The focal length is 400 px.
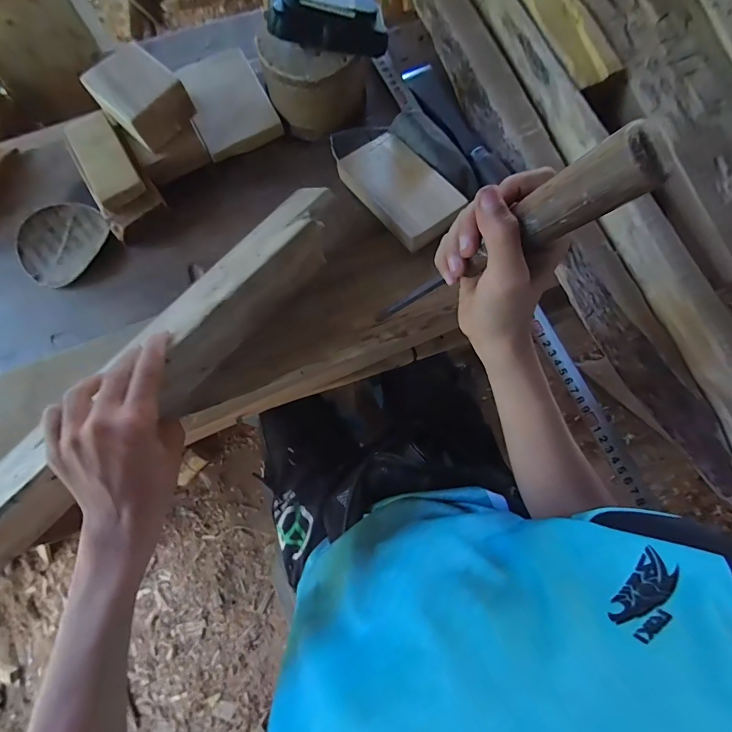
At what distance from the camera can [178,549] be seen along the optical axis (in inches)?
42.20

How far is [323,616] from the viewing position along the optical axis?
1.044ft

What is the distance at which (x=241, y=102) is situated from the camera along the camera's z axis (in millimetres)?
427

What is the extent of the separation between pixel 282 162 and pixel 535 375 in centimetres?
35.1

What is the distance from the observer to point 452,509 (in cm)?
37.5

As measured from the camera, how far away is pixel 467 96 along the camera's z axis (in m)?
0.433

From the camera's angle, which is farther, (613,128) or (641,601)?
(613,128)

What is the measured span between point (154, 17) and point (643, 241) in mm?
2370

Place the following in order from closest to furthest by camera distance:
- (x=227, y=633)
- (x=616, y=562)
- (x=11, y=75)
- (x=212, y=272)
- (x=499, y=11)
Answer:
1. (x=616, y=562)
2. (x=212, y=272)
3. (x=499, y=11)
4. (x=11, y=75)
5. (x=227, y=633)

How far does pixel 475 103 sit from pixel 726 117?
242 millimetres

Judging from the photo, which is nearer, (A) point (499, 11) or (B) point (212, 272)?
(B) point (212, 272)

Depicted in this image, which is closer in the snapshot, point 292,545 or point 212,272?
point 212,272

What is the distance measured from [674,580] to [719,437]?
0.214 meters

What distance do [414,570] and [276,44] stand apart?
0.473 meters

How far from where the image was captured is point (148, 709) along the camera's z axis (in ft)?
3.348

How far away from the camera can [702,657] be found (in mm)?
159

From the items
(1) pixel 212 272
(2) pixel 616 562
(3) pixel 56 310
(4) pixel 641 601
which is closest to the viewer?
(4) pixel 641 601

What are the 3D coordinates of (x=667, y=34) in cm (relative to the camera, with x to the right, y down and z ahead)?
(31.7, -34.8, 41.8)

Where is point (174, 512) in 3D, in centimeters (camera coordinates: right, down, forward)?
(-52.2, 39.9, 108.4)

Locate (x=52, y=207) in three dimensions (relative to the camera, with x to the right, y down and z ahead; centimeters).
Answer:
(-32.7, -16.5, 41.4)

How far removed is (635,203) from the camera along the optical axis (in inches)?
14.31

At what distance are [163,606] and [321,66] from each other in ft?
4.101

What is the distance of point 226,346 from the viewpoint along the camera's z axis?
300 millimetres
